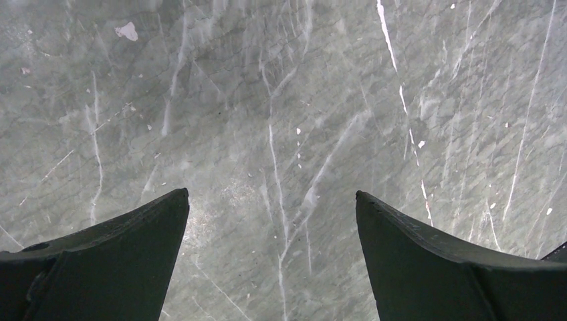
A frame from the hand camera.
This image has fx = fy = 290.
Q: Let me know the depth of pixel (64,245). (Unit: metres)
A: Estimated at 0.079 metres.
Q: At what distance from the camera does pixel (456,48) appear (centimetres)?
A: The camera is 26.0 centimetres from pixel (456,48).
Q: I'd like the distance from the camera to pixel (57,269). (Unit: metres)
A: The depth is 0.063 metres.
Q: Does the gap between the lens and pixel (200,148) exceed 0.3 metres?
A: No.
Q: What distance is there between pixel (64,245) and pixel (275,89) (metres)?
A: roughly 0.171 metres
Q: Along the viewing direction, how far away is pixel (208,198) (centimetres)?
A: 22.9 centimetres, roughly.
